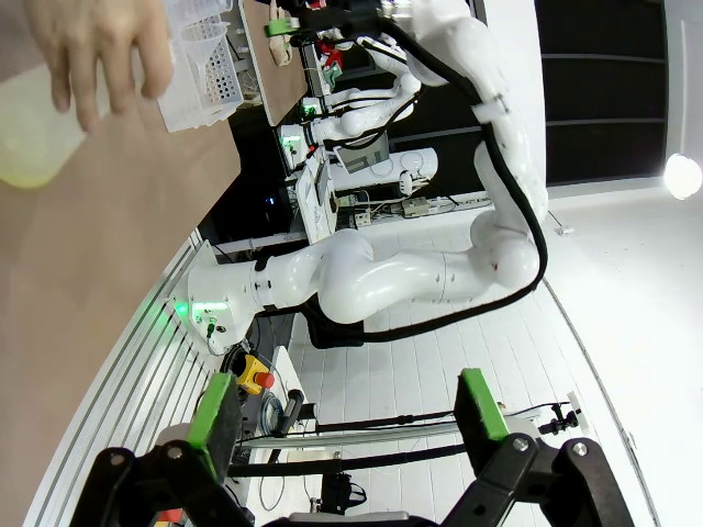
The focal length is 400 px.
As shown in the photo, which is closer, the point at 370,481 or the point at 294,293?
the point at 294,293

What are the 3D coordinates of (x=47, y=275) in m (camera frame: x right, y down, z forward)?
(-0.289, 0.004, 0.303)

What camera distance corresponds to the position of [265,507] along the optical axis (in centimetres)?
85.6

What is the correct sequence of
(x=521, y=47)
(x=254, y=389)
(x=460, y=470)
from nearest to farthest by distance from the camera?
(x=254, y=389) < (x=460, y=470) < (x=521, y=47)

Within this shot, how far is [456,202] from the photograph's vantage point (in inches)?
201.75

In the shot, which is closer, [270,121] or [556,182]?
[270,121]

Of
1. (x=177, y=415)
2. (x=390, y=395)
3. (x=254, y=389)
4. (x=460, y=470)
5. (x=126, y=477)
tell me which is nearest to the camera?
(x=126, y=477)

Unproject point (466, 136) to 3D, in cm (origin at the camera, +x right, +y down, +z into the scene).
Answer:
(147.4, -169.5, 470.0)

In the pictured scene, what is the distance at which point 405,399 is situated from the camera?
289.2 centimetres

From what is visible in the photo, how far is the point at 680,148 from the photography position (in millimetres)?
3805

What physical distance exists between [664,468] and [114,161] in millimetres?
3117

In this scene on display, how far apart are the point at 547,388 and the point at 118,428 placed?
286.8 centimetres

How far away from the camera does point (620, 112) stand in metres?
3.97

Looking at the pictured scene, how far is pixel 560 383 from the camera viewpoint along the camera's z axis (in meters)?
2.62

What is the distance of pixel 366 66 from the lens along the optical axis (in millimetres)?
4332

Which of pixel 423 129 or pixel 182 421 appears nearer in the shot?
pixel 182 421

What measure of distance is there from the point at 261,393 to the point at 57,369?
0.72 m

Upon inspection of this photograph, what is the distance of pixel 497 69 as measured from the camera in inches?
20.92

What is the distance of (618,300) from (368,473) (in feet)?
8.70

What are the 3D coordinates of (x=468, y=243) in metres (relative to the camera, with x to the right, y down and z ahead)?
(1.376, -0.317, 4.470)

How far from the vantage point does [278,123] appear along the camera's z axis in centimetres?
173.6

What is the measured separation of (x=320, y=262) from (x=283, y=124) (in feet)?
4.64

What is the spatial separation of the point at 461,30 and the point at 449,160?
4.69 m
